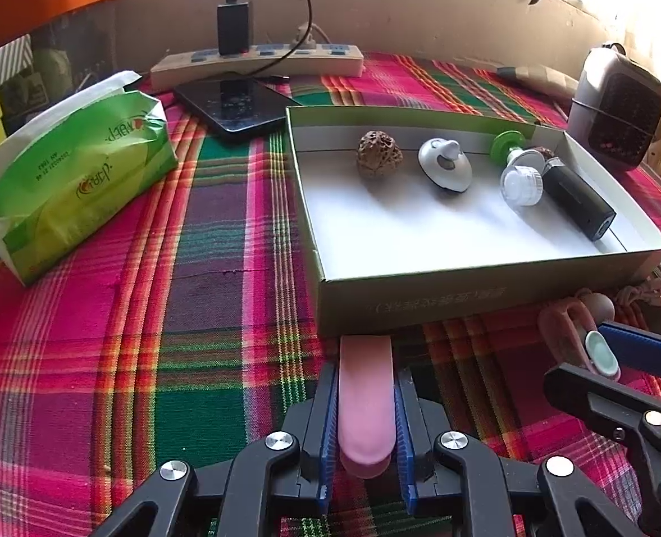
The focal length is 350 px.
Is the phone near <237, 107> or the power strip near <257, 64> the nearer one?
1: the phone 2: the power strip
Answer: 1
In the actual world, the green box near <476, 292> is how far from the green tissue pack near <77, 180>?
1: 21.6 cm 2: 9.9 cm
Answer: 1
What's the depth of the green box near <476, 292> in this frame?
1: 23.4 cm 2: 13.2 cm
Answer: 2
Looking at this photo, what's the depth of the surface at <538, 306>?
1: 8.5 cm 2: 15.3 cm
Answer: 2
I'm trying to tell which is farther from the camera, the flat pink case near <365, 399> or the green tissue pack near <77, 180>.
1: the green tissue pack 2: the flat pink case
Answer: 1
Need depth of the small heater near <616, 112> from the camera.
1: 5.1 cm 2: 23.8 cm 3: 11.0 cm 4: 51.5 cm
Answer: 2
